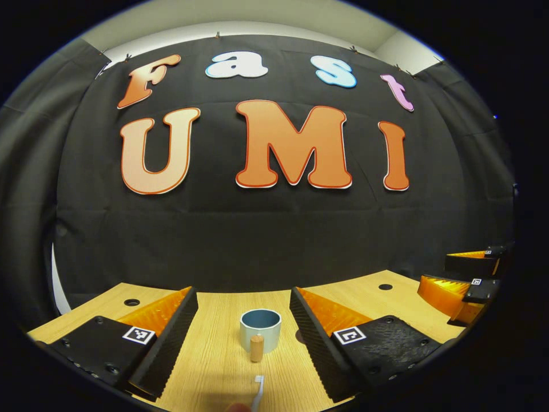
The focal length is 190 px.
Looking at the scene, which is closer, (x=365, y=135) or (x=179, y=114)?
(x=179, y=114)

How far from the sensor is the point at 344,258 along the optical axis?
1.889 feet

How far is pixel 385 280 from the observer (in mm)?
515

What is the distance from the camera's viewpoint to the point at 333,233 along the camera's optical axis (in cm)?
55.6

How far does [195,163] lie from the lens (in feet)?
1.565

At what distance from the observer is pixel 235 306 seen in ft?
1.467

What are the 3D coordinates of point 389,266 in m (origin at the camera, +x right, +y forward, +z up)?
(0.500, 0.610, -0.279)

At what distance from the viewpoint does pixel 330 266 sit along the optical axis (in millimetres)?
570

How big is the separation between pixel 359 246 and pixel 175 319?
62.8cm

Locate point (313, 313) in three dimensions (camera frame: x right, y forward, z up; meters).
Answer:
(0.027, 0.091, -0.073)

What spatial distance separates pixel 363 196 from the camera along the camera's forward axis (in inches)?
22.61

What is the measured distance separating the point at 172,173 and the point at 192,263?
0.327 meters

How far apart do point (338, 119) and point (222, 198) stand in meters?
0.495

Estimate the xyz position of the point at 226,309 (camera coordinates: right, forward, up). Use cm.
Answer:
(-12.5, 43.1, -34.0)

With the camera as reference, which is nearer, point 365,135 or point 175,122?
point 175,122

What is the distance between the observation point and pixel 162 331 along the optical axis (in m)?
0.057

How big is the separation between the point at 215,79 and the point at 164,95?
0.665 feet

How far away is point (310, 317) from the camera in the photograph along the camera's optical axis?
8.6cm

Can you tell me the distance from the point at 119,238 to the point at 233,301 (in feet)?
1.552

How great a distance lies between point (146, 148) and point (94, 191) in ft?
1.022

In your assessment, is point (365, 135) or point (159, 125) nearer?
point (159, 125)
